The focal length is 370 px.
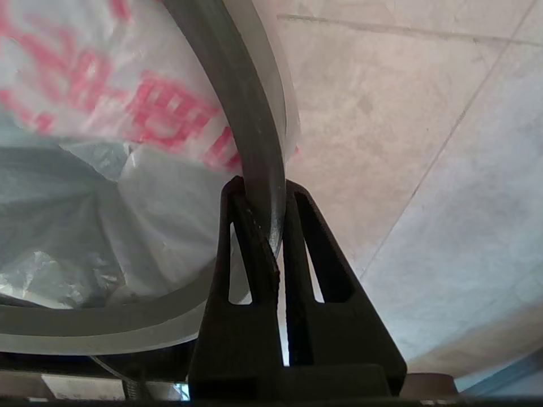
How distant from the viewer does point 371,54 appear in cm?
37.8

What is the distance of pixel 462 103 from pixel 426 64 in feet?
0.24

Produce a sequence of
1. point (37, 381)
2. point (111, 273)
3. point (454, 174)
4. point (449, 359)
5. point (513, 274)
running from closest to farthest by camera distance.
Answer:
point (111, 273)
point (37, 381)
point (454, 174)
point (513, 274)
point (449, 359)

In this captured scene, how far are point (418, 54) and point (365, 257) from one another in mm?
355

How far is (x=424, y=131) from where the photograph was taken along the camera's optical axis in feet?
1.48

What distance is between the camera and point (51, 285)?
18.9 cm

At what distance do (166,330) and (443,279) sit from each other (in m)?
0.65

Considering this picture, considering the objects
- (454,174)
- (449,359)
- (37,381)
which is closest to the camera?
(37,381)

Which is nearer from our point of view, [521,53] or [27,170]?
[27,170]

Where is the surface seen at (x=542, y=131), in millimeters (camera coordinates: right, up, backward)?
(323, 85, -459)

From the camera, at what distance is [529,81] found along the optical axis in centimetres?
40.7

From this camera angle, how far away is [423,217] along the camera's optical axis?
570mm

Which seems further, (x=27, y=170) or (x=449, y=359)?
(x=449, y=359)

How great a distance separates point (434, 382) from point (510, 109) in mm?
840

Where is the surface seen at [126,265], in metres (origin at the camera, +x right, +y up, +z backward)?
(-0.077, -0.033, -0.188)

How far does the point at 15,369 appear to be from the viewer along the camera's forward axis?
0.34 m

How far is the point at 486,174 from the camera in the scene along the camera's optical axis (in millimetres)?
508

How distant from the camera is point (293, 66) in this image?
1.257ft

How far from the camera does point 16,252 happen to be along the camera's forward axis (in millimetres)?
187

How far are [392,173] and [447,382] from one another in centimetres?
82.7

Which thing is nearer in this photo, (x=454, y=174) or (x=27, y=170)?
(x=27, y=170)

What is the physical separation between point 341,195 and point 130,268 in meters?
0.39

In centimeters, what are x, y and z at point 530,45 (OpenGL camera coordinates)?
(25.4, 15.6, -37.7)
